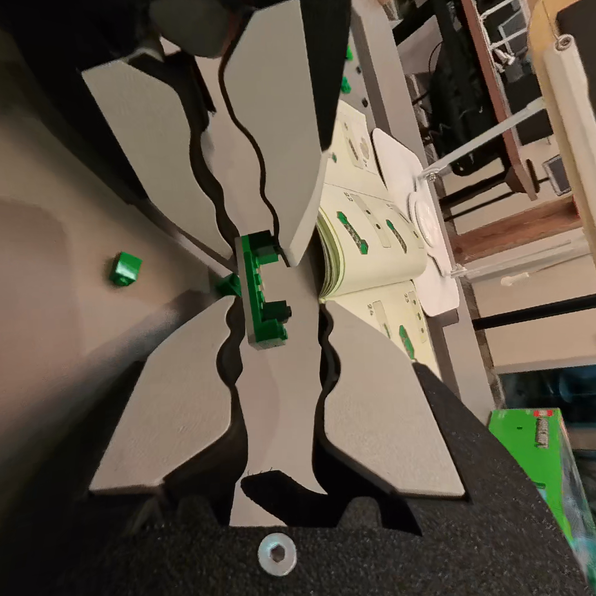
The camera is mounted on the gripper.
How far off is the surface at (545, 442) from the surface at (66, 186)? Reply in plain English. Answer: Going straight from the surface at (66, 186) to the surface at (545, 442) covers 49.2 centimeters.
The surface at (66, 186) is it farther from camera than the surface at (503, 35)? (Y/N) Answer: N
Work out how much farther the surface at (294, 508) lies from the camera than the surface at (187, 378) does. Reply in plain English. Answer: How much farther the surface at (294, 508) is than the surface at (187, 378) from the camera: 7.3 centimeters.
Depth of the surface at (414, 467) from the viewer? Reply in plain English. Answer: The z-distance from the camera to the surface at (414, 467) is 6.4 centimeters.
Depth order question: does the surface at (545, 442) come after the surface at (0, 267) going away from the camera? (Y/N) Answer: Y
